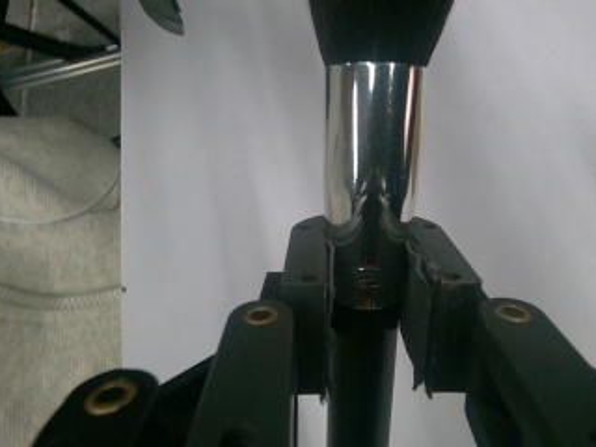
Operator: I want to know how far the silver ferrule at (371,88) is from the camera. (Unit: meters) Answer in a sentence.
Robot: The distance from the camera to the silver ferrule at (371,88) is 0.075 m.
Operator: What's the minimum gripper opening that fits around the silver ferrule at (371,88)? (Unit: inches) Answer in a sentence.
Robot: The physical width of the silver ferrule at (371,88) comes out to 0.7 in.
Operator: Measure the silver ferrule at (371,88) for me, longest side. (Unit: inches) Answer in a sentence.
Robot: The real-world length of the silver ferrule at (371,88) comes to approximately 1.0 in.
